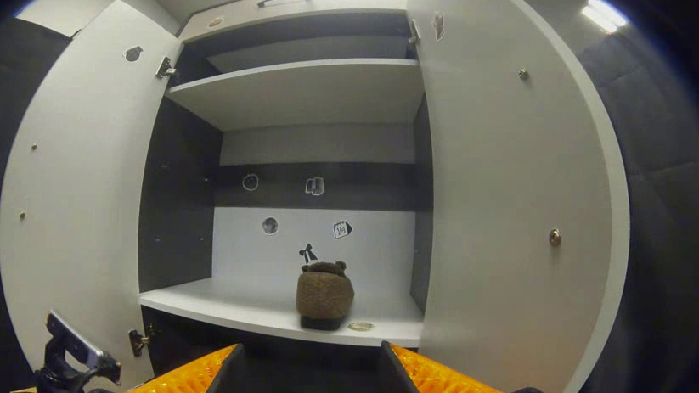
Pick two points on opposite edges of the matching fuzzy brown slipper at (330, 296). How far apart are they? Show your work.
True size: about 8.3 cm
Endpoints: (296, 296), (353, 296)
Apparent size = 353 - 296 = 57 px
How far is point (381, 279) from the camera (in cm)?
62.4
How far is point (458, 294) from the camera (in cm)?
23.1
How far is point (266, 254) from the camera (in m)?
0.689
